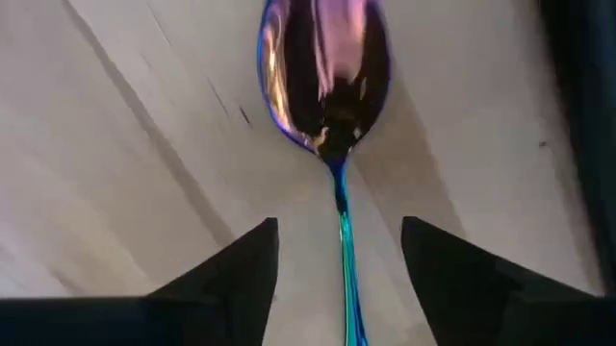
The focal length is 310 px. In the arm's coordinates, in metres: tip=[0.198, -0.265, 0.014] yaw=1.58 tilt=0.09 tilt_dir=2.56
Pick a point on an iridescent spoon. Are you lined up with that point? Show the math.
Iridescent spoon: at (323, 56)
Going straight down, the gripper lands at: (331, 201)
Error right in the picture ≈ -0.005 m
Error up in the picture ≈ 0.057 m
Picture right, in the arm's axes = (cos(yaw), sin(yaw)) = (cos(1.58), sin(1.58)) = (-0.009, 1.000)
Picture up, in the arm's axes = (-sin(yaw), cos(yaw)) = (-1.000, -0.009)
Move = error right × picture right + error up × picture up = -0.005 × (-0.009, 1.000) + 0.057 × (-1.000, -0.009) = (-0.057, -0.006) m
New position = tip + move = (0.198, -0.265) + (-0.057, -0.006) = (0.141, -0.271) m
Distance to move = √((-0.057)² + (-0.006)²) = 0.057 m
Lined up (within 0.02 m)? 0.057 ≥ 0.02, so no
